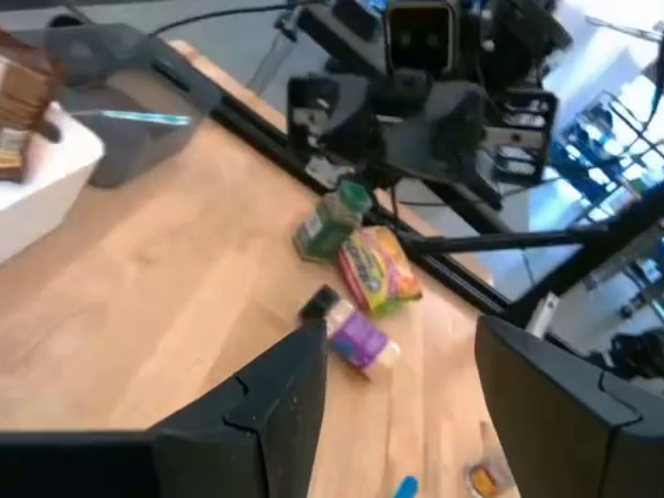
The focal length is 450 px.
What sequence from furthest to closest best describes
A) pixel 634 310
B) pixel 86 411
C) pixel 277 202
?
pixel 634 310, pixel 277 202, pixel 86 411

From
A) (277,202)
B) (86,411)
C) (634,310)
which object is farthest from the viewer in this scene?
(634,310)

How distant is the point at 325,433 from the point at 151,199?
0.296 metres

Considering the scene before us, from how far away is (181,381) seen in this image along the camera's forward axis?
14.16 inches

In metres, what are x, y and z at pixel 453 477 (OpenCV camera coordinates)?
(0.127, 0.239, 0.457)

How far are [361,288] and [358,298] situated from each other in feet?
0.044

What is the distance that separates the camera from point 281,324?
467 mm

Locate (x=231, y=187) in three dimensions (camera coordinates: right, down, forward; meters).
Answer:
(-0.127, -0.079, 0.582)

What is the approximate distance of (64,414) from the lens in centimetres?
29.6

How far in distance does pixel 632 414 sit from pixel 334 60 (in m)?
1.070

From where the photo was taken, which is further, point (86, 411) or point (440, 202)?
point (440, 202)

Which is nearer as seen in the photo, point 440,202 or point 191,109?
point 191,109

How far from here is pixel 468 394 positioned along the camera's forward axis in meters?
0.576

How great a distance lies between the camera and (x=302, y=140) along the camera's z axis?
1.111ft

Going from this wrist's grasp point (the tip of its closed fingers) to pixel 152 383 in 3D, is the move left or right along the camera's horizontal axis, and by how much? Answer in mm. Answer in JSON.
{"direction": "left", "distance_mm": 151}

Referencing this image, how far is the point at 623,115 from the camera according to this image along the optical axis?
4760mm

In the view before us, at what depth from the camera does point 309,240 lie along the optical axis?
1.822 ft

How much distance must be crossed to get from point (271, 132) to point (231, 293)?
35.2cm

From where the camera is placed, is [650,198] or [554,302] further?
[554,302]

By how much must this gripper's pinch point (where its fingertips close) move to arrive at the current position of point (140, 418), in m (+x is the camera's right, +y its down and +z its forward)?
(-0.151, 0.100, 0.213)

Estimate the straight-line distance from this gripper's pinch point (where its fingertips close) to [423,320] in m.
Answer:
0.545

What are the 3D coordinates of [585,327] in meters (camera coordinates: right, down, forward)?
(2.038, 0.627, 3.466)

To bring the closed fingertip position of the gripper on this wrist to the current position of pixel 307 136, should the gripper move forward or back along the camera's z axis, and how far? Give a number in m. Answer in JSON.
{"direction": "forward", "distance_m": 0.227}

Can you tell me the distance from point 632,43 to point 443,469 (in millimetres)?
5559

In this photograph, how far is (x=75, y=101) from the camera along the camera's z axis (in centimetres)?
51.2

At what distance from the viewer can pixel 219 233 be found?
50.6 cm

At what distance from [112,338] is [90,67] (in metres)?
0.353
